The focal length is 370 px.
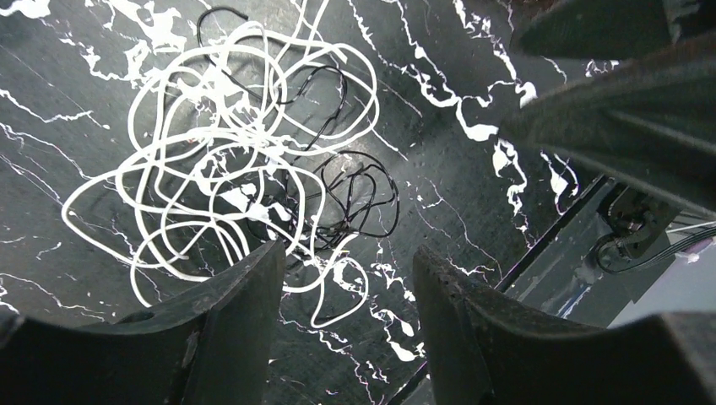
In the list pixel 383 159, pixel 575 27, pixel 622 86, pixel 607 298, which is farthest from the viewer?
pixel 607 298

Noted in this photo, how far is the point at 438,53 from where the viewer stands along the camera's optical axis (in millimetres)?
233

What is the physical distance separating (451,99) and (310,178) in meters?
0.108

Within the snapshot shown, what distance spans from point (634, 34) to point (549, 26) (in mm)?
34

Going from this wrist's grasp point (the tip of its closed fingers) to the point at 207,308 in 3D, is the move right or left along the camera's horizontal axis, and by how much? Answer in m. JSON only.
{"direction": "left", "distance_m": 0.029}

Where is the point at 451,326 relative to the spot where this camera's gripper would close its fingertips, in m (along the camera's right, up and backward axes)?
(0.027, -0.012, 0.060)

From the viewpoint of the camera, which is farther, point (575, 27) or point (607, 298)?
point (607, 298)

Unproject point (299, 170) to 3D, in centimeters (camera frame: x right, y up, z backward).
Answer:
(-3.1, 2.1, -21.7)

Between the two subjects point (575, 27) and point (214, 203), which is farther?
point (214, 203)

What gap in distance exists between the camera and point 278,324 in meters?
0.232

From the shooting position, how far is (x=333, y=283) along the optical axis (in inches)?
9.41

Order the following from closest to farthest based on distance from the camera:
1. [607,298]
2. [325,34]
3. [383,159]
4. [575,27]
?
[575,27] < [325,34] < [383,159] < [607,298]

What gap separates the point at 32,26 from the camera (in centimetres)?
16.6

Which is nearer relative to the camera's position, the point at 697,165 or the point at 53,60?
the point at 697,165

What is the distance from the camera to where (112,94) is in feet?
0.592

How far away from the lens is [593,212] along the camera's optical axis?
30.7 cm

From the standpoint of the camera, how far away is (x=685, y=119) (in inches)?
4.25

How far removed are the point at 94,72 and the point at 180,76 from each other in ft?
0.126

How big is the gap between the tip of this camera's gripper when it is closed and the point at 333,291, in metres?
0.099

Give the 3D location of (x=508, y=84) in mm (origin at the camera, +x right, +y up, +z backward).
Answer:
(110, 85, -255)

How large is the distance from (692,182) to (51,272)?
0.918ft

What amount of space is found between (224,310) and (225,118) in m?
0.144

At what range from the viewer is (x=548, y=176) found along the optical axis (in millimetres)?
282

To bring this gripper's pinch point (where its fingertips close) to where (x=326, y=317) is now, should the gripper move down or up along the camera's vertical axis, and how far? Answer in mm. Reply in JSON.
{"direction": "down", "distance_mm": 56}

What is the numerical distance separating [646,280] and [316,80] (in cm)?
36.0

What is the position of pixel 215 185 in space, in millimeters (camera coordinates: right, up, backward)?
(-76, 12, -204)

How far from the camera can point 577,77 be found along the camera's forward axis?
0.898ft
